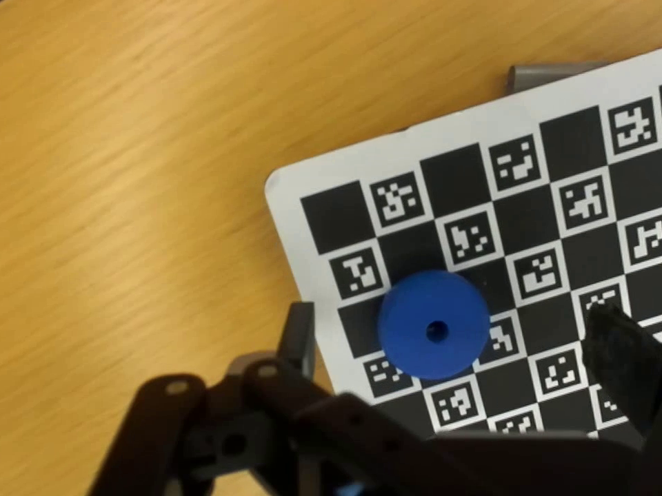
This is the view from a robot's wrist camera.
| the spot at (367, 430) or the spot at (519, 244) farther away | The spot at (519, 244) |
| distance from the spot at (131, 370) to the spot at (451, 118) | 14.9 centimetres |
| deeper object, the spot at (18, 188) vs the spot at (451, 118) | The spot at (18, 188) |
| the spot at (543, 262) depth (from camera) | 17.1 centimetres |
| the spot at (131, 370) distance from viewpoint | 19.7 centimetres |
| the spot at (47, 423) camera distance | 20.2 centimetres |
